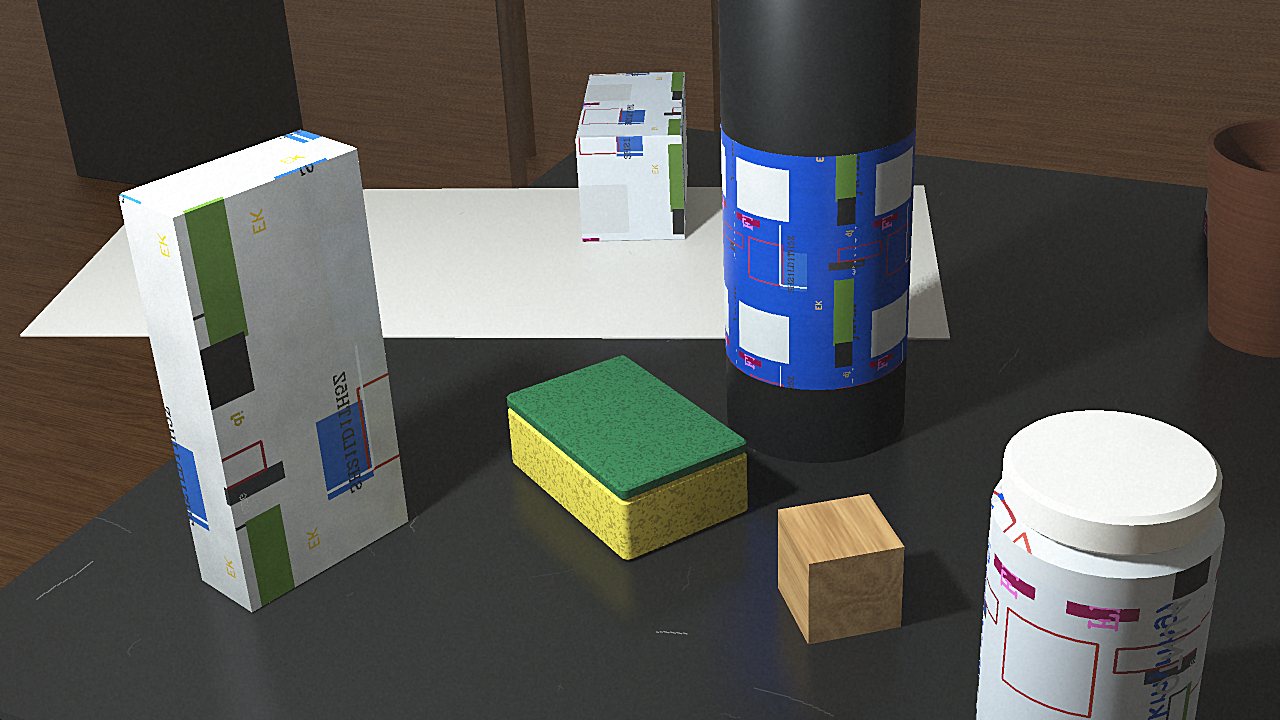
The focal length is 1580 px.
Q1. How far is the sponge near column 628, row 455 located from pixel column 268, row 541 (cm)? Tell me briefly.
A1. Around 15.7cm, point to point.

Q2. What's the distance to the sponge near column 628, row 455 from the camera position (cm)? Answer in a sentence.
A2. The camera is 69.1cm from the sponge near column 628, row 455.

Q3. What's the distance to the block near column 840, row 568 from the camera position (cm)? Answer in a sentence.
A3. I'd say 61.7cm.

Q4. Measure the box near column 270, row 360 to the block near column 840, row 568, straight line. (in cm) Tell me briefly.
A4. Roughly 24.2cm in a straight line.

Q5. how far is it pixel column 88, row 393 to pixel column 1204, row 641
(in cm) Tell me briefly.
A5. Around 206.1cm.

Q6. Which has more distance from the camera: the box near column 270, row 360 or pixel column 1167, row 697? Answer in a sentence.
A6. I think the box near column 270, row 360.

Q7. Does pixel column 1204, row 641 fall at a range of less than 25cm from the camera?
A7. Nope

